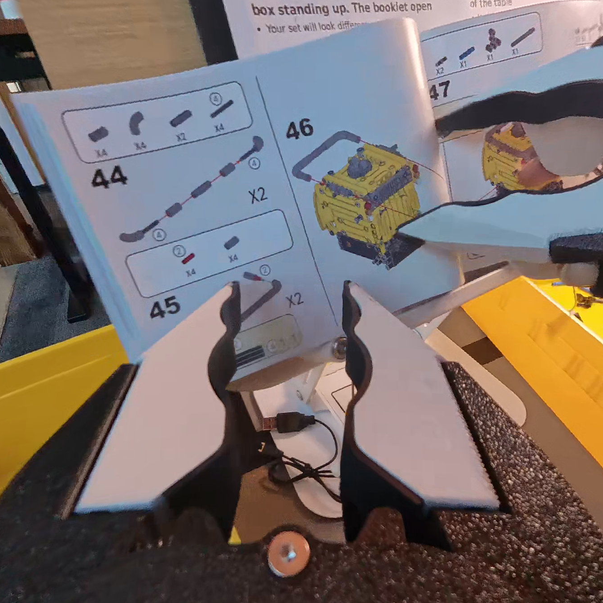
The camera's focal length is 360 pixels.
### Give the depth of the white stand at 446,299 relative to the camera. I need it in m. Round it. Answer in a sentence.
The camera is separated from the white stand at 446,299 by 0.20 m.

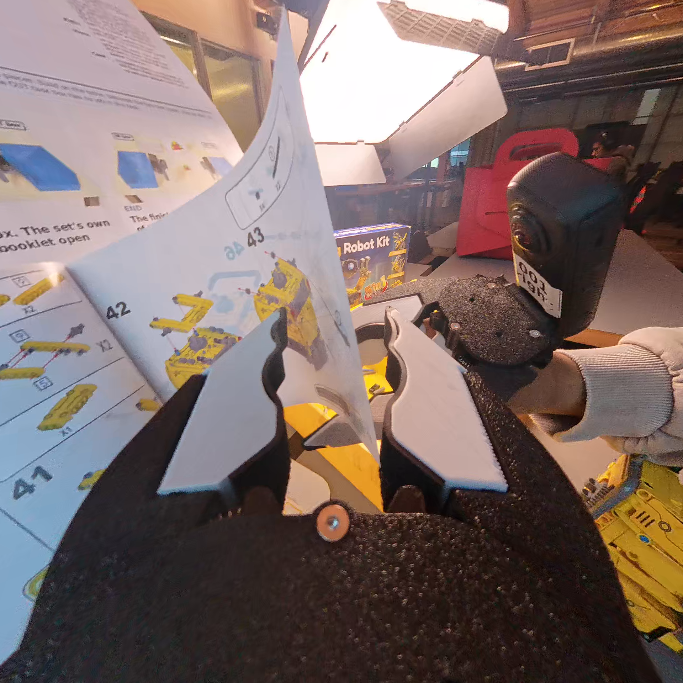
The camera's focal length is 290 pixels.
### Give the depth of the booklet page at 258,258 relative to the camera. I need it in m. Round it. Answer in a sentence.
The camera is separated from the booklet page at 258,258 by 0.16 m.

